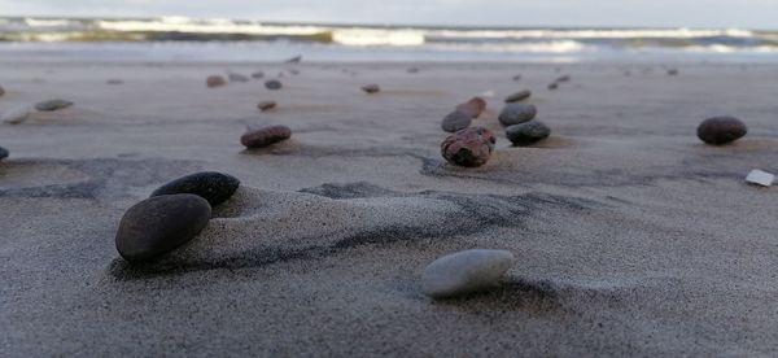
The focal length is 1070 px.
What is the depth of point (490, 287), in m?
0.491
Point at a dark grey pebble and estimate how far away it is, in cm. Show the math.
Position in the image: (161, 226)
Edge pixels: (117, 247), (209, 204)
Size in pixels = √((209 − 117)² + (247 − 204)²) = 102 px
Physical size ≈ 5.0 cm
Distance from the camera = focal length × physical size ÷ size in pixels = 1070 × 5.0 ÷ 102 = 52.5 cm
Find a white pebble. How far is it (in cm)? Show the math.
Position in the image: (464, 273)
Edge pixels: (422, 284), (514, 258)
Size in pixels = √((514 − 422)² + (284 − 258)²) = 96 px
Physical size ≈ 4.3 cm
Distance from the camera = focal length × physical size ÷ size in pixels = 1070 × 4.3 ÷ 96 = 47.9 cm
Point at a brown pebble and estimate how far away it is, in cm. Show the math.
Position in the image: (468, 147)
Edge pixels: (441, 153), (495, 140)
Size in pixels = √((495 − 441)² + (153 − 140)²) = 56 px
Physical size ≈ 3.9 cm
Distance from the camera = focal length × physical size ÷ size in pixels = 1070 × 3.9 ÷ 56 = 74.5 cm
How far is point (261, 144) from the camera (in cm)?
85.5
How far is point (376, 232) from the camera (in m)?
0.567
